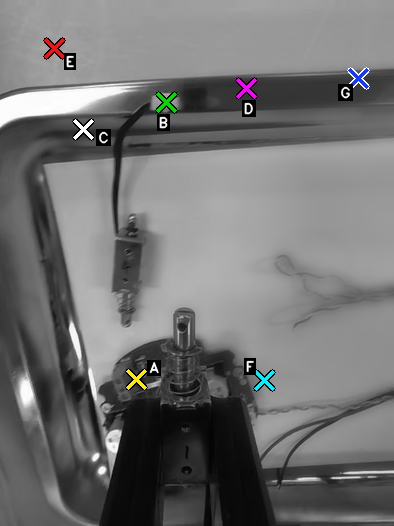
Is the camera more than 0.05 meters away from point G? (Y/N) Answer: Y.
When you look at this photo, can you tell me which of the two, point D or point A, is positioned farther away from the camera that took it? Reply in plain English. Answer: Seen from the camera, of point D and point A the further one is point A.
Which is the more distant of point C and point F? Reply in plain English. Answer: Of point C and point F, the one farther from the camera is point F.
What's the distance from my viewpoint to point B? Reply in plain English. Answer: The camera depth at point B is 0.119 meters.
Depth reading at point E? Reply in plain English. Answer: Point E lies at roughly 0.139 meters from the camera.
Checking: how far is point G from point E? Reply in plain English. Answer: The 3D distance between point G and point E comes to 0.126 meters.
